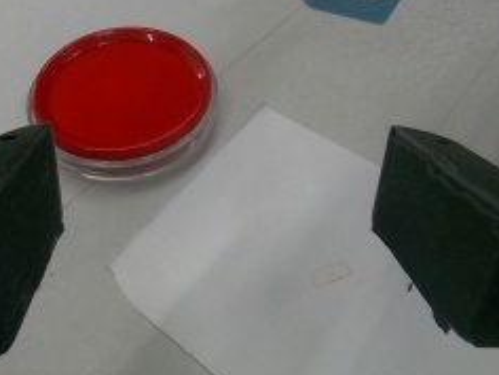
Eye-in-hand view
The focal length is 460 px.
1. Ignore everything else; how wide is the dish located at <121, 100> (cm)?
7.5 cm.
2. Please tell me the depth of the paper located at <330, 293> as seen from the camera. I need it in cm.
15.5 cm.
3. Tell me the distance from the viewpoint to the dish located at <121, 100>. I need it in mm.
191 mm.
